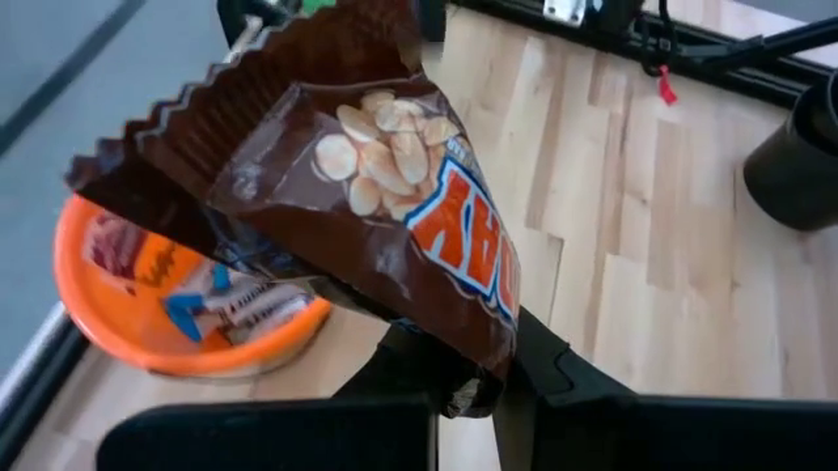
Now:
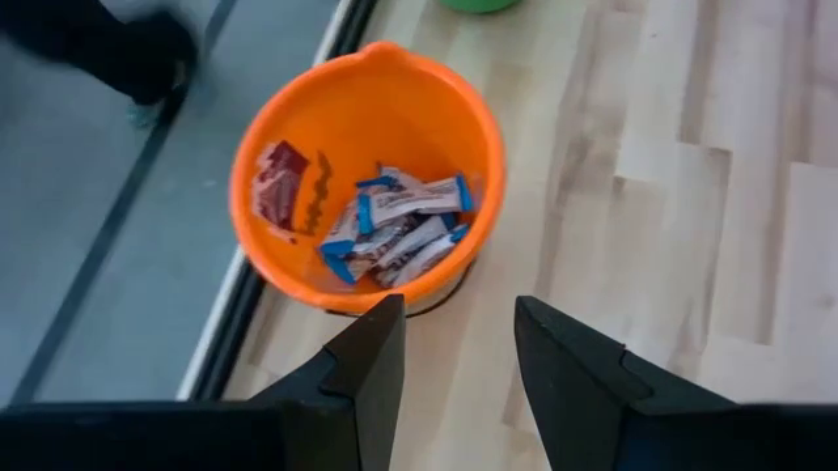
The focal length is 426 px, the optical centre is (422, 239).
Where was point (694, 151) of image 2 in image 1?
[537, 236]
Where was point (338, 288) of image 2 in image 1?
[178, 345]
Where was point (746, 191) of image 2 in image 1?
[574, 275]
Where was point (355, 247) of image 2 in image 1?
[206, 301]
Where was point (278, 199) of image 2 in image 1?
[119, 244]
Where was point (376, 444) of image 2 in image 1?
on the gripper
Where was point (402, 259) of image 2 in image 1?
[256, 317]
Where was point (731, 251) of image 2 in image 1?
[560, 326]
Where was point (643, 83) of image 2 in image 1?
[500, 172]
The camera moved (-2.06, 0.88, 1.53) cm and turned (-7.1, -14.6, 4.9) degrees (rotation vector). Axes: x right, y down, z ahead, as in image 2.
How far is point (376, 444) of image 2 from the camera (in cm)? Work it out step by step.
In image 1: it moves with the camera, so can't triangulate
Depth by eye ≈ 7.2 cm
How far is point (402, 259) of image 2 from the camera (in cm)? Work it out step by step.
In image 1: (256, 317)
Lens distortion: small
With the camera's turn undone = (256, 317) rotated by (7.1, 14.6, -4.9) degrees = (378, 269)
Disparity in x = 378 - 402 = -24 px
Pixels from centre = 378 - 422 = -44 px
Depth = (focal length * move right - pixels from centre * move ahead) / disparity = (426 * (-2.06) - (-44) * 1.53) / (-24) = (-877.56 - (-67.32)) / (-24) = -810.24 / (-24) = 33.8 cm
